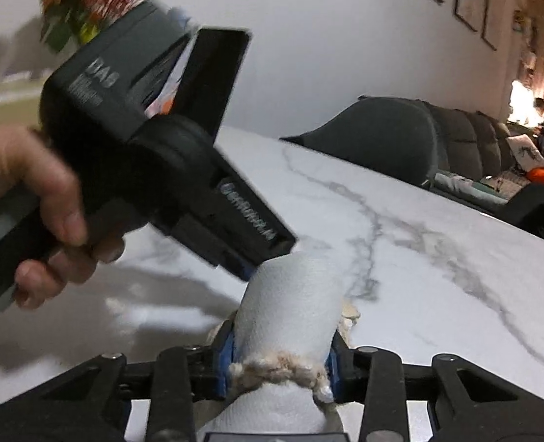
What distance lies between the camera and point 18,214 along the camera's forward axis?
131 mm

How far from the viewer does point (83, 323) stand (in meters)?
0.202

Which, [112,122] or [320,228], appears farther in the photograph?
[320,228]

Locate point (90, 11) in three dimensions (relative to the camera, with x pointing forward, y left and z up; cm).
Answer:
(55.9, 34.9, 41.3)

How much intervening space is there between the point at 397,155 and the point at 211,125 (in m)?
0.896

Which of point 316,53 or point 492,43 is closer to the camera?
point 316,53

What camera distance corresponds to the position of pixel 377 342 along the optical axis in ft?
0.717

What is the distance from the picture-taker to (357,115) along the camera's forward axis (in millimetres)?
1248

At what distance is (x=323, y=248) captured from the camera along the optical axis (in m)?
0.328

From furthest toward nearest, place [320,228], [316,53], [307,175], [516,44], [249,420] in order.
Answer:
[516,44]
[316,53]
[307,175]
[320,228]
[249,420]

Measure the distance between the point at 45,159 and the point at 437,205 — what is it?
1.560 feet

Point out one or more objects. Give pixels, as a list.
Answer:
- rope handle (277, 369)

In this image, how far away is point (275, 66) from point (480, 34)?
2215mm

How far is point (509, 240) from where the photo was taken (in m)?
0.399

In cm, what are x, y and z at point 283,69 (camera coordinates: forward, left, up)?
(114.3, -3.6, 50.6)

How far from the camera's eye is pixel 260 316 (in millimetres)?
113

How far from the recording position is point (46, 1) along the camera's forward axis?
1.647ft

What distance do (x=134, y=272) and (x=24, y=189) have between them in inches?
5.38
